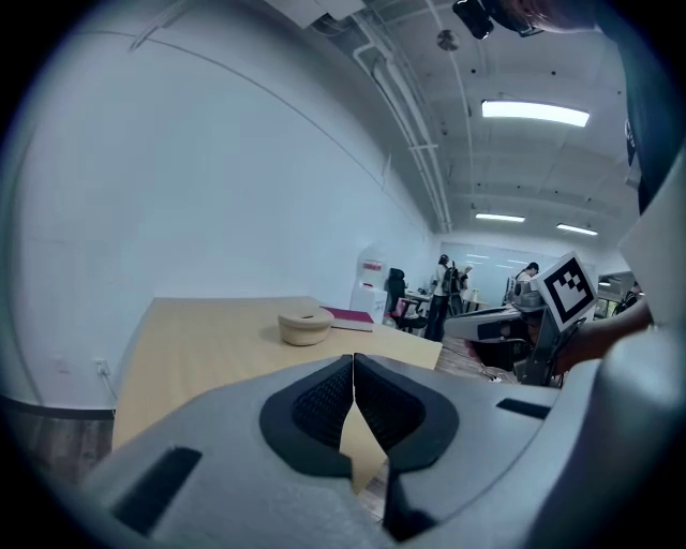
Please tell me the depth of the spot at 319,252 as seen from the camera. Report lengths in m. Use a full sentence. In camera coordinates, the spot at 319,252 has a depth of 1.351 m.
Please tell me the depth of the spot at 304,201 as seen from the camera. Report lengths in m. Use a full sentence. In camera coordinates, the spot at 304,201 has a depth of 1.144 m.
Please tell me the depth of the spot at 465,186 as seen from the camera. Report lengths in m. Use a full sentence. In camera coordinates, the spot at 465,186 has a depth of 3.403 m.
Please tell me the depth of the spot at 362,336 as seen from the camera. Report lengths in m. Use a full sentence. In camera coordinates, the spot at 362,336 has a depth of 0.698 m.
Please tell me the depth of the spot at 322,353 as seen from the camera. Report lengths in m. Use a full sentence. In camera coordinates, the spot at 322,353 has a depth of 0.501 m.
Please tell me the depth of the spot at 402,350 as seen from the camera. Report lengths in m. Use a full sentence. In camera coordinates, the spot at 402,350 has a depth of 0.610 m.
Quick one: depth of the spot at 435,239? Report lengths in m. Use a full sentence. The z-distance from the camera to the spot at 435,239 is 4.695 m.
